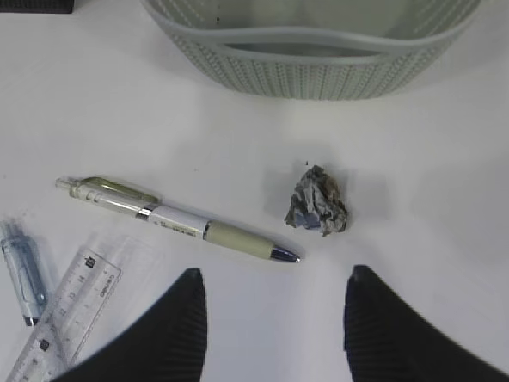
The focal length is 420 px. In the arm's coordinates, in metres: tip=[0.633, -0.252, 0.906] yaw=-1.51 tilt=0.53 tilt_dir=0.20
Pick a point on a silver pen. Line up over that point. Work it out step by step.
Silver pen: pixel (104, 193)
Where the gripper would land: (285, 256)
Error right in the picture ≈ -0.104 m
Error up in the picture ≈ 0.037 m
Picture right, in the arm's axes = (cos(yaw), sin(yaw)) = (cos(-1.51), sin(-1.51)) = (0.061, -0.998)
Picture up, in the arm's axes = (-sin(yaw), cos(yaw)) = (0.998, 0.061)
Move = error right × picture right + error up × picture up = -0.104 × (0.061, -0.998) + 0.037 × (0.998, 0.061) = (0.031, 0.106) m
Goal = tip + move = (0.633, -0.252) + (0.031, 0.106) = (0.664, -0.146) m
Length of the move = √(0.031² + 0.106²) = 0.110 m
Already lined up (within 0.02 m)? 0.110 ≥ 0.02, so no
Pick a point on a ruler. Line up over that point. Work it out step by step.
Ruler: pixel (60, 335)
Where the gripper would land: (285, 256)
Error right in the picture ≈ -0.124 m
Error up in the picture ≈ -0.041 m
Picture right, in the arm's axes = (cos(yaw), sin(yaw)) = (cos(-1.51), sin(-1.51)) = (0.061, -0.998)
Picture up, in the arm's axes = (-sin(yaw), cos(yaw)) = (0.998, 0.061)
Move = error right × picture right + error up × picture up = -0.124 × (0.061, -0.998) + (-0.041) × (0.998, 0.061) = (-0.048, 0.121) m
Goal = tip + move = (0.633, -0.252) + (-0.048, 0.121) = (0.585, -0.131) m
Length of the move = √((-0.048)² + 0.121²) = 0.130 m
Already lined up (within 0.02 m)? 0.130 ≥ 0.02, so no
